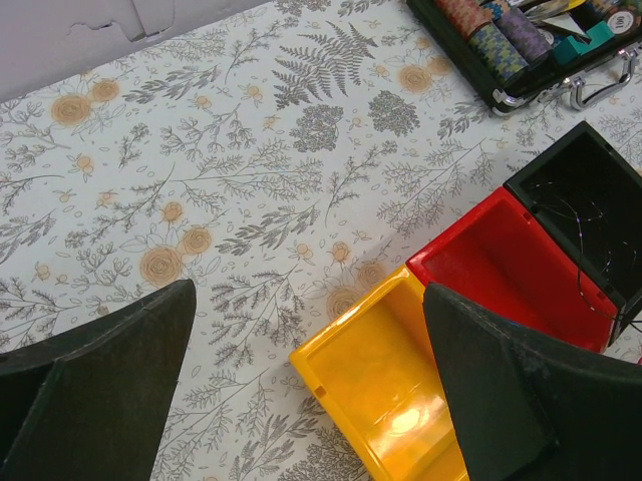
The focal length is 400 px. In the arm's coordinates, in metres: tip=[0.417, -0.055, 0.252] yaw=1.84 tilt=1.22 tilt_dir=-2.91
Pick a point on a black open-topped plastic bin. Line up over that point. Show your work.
Black open-topped plastic bin: at (580, 189)
Where the gripper would land: (287, 344)
Error right in the image ≈ 0.304 m
Error up in the image ≈ 0.161 m
Image right, in the arm's axes = (cos(yaw), sin(yaw)) = (cos(1.84), sin(1.84)) = (-0.266, 0.964)
Image up, in the arm's axes = (-sin(yaw), cos(yaw)) = (-0.964, -0.266)
Move = error right · image right + error up · image up = 0.304 · (-0.266, 0.964) + 0.161 · (-0.964, -0.266) = (-0.236, 0.250) m
Target = tip + move = (0.417, -0.055) + (-0.236, 0.250) = (0.181, 0.195) m
Length of the move = √((-0.236)² + 0.250²) = 0.344 m
Lined up already (within 0.02 m)? 0.344 ≥ 0.02, so no
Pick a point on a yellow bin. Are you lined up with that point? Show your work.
Yellow bin: at (368, 368)
Where the gripper would land: (287, 344)
Error right in the image ≈ 0.075 m
Error up in the image ≈ -0.020 m
Image right, in the arm's axes = (cos(yaw), sin(yaw)) = (cos(1.84), sin(1.84)) = (-0.266, 0.964)
Image up, in the arm's axes = (-sin(yaw), cos(yaw)) = (-0.964, -0.266)
Move = error right · image right + error up · image up = 0.075 · (-0.266, 0.964) + (-0.020) · (-0.964, -0.266) = (-0.001, 0.078) m
Target = tip + move = (0.417, -0.055) + (-0.001, 0.078) = (0.416, 0.023) m
Length of the move = √((-0.001)² + 0.078²) = 0.078 m
Lined up (within 0.02 m)? 0.078 ≥ 0.02, so no
